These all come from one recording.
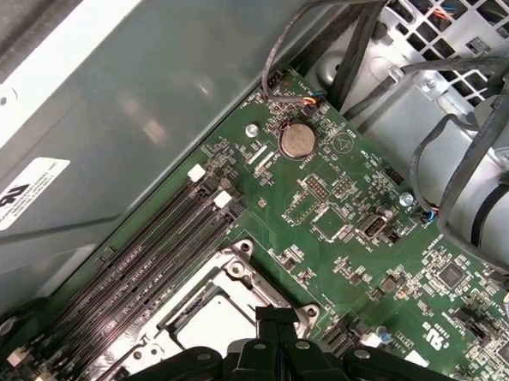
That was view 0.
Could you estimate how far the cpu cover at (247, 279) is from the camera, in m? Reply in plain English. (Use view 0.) Estimated at 0.200m.
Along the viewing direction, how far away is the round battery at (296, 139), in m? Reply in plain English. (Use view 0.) Looks like 0.197m.
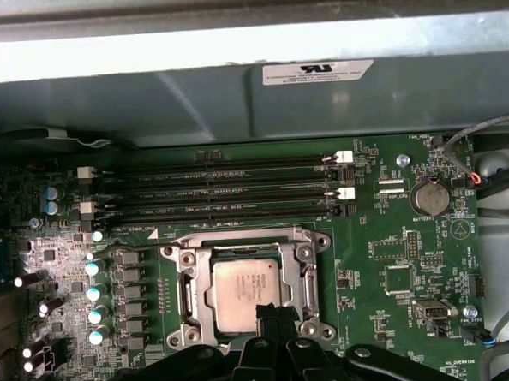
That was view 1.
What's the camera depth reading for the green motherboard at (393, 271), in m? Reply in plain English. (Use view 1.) About 0.206m.
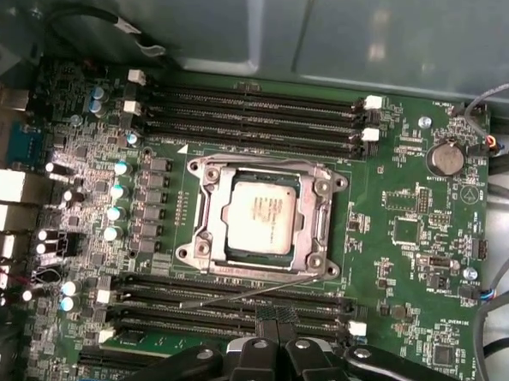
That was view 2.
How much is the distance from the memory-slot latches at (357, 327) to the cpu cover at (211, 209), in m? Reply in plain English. Best guess: 0.110m.
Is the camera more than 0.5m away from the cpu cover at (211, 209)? No.
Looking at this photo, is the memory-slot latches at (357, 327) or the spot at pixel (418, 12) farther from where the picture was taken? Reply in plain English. The memory-slot latches at (357, 327) is further.
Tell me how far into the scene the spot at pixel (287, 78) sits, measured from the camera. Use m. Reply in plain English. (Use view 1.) Depth: 0.101m.
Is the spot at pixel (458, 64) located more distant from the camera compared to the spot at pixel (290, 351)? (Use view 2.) Yes.
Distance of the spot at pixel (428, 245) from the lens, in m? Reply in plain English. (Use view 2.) Somewhere near 0.214m.
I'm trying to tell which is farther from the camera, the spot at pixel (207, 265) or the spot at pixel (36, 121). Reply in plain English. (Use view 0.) The farther one is the spot at pixel (207, 265).
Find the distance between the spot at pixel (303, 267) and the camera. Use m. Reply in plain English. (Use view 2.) I'd say 0.206m.
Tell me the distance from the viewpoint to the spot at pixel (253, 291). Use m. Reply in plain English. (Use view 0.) Estimated at 0.198m.
